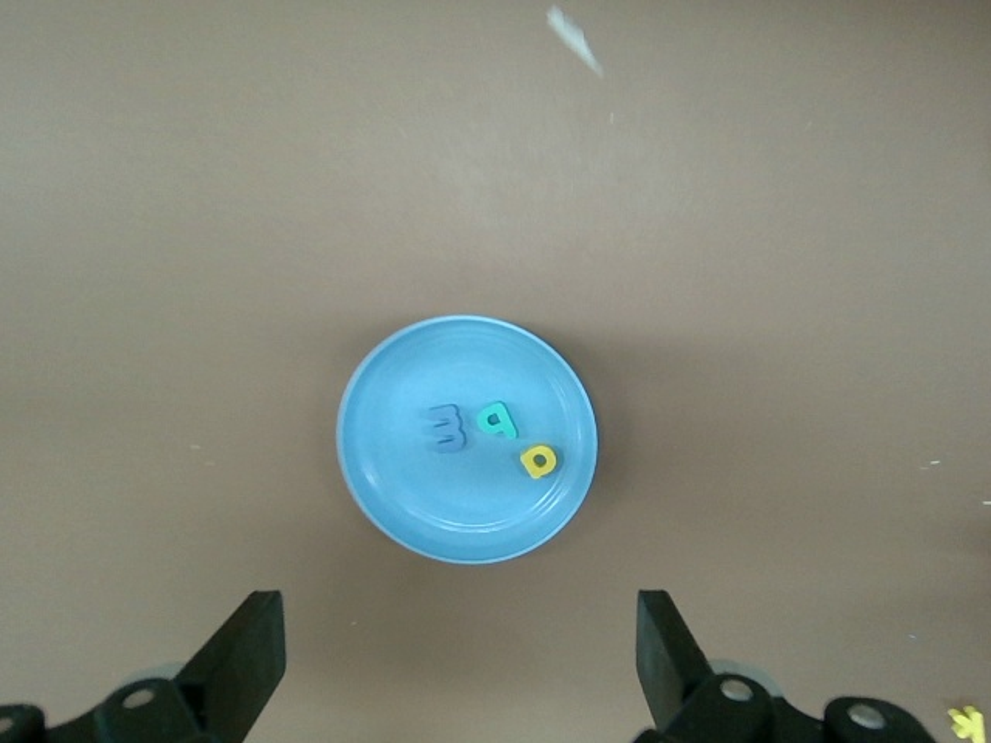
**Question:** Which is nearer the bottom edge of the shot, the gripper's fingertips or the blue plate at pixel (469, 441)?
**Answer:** The gripper's fingertips.

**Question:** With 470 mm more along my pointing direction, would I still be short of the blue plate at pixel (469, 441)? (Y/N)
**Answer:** N.

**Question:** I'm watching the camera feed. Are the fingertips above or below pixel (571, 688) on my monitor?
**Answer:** Above.

